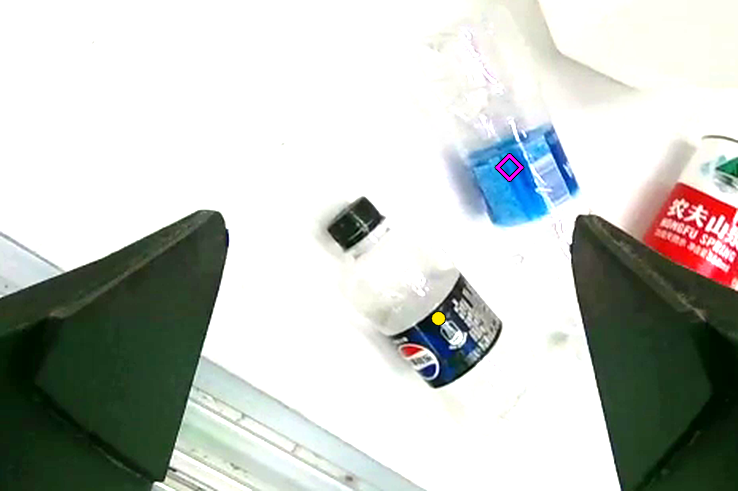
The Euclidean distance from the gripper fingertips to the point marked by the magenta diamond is 0.210 m.
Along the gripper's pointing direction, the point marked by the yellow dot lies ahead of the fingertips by 0.068 m.
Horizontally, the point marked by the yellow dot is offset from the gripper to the right.
